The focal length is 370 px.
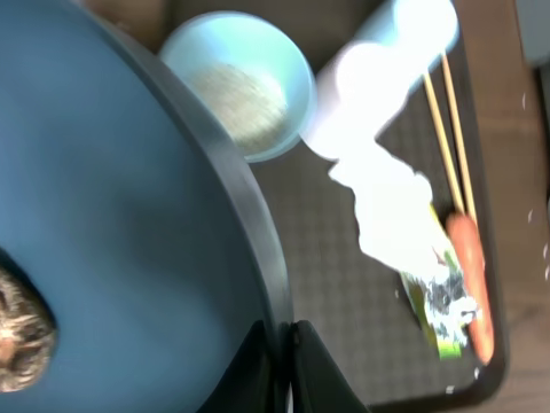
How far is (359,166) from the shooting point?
1.097 ft

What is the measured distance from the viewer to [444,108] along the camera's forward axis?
14.57 inches

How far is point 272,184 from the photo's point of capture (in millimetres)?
327

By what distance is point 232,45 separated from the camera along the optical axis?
12.44 inches

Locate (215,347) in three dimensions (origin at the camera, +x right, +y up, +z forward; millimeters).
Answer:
(-18, -43, 115)

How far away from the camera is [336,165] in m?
0.340

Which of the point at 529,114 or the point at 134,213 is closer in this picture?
the point at 134,213

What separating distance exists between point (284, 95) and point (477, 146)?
20.5cm

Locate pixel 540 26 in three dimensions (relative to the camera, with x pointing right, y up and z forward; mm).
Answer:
(287, 194, 392)

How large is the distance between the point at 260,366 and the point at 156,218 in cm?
6.2

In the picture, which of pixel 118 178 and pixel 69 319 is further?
pixel 69 319

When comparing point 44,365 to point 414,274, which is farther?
point 414,274

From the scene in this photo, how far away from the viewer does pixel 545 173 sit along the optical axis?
1.287ft

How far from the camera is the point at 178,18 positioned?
33.5cm

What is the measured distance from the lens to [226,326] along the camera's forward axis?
11.1cm

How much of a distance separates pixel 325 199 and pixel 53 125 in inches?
9.72

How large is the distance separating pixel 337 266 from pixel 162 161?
24.7cm
